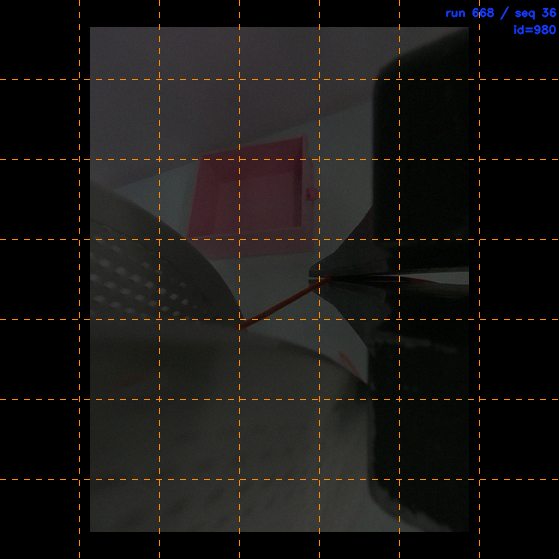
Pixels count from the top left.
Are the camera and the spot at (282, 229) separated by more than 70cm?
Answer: Nope
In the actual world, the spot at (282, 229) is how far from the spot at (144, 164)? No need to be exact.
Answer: About 35cm
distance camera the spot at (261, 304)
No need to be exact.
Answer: About 44cm
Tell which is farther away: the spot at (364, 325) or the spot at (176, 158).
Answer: The spot at (176, 158)
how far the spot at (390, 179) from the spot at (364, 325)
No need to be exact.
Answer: About 6cm
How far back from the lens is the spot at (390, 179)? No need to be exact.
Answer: About 3cm
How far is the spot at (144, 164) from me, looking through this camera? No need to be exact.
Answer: About 57cm
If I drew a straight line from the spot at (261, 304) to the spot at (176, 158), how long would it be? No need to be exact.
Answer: About 34cm
